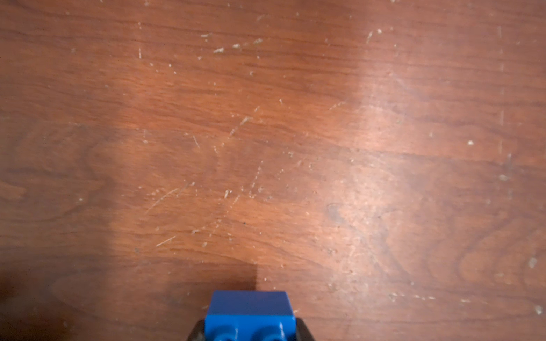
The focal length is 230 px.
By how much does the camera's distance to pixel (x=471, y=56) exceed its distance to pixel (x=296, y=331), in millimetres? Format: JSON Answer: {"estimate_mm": 50}
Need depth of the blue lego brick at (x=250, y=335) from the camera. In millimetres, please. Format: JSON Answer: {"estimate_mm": 75}
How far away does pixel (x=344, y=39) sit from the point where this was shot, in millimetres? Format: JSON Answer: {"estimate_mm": 123}
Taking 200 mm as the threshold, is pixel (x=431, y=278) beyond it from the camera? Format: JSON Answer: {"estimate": false}
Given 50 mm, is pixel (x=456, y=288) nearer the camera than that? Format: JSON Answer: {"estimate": false}
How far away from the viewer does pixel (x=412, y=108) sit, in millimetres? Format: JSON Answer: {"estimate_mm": 127}
